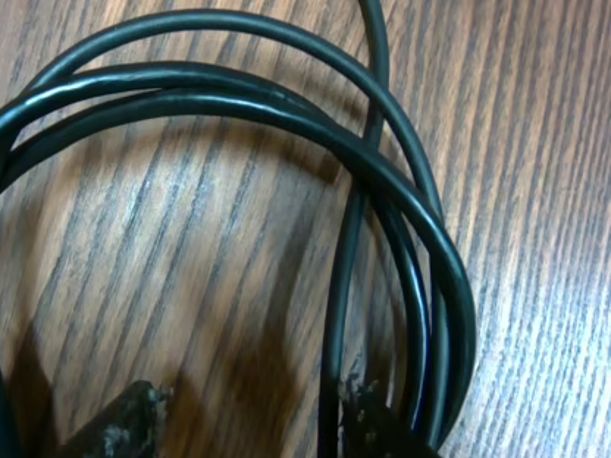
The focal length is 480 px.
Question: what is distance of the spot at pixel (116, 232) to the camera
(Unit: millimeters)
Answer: 109 mm or so.

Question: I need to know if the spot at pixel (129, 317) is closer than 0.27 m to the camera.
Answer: Yep

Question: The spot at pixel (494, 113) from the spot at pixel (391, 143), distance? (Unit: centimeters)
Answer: I get 2.6 cm.

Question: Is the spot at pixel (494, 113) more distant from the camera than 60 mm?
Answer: Yep

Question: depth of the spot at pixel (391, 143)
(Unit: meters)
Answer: About 0.118 m from the camera.

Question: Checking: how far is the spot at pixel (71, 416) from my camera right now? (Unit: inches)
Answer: Approximately 4.2 in.

